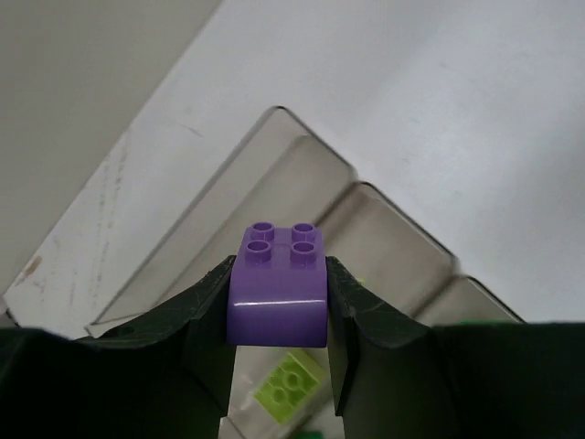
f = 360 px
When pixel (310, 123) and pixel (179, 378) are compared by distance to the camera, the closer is pixel (179, 378).
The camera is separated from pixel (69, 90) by 0.327 m.
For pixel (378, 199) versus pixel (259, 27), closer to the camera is pixel (378, 199).
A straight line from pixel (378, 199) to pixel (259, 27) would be 0.185 m long.
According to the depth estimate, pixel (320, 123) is 0.288 m from the camera.
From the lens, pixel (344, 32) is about 0.286 m away.
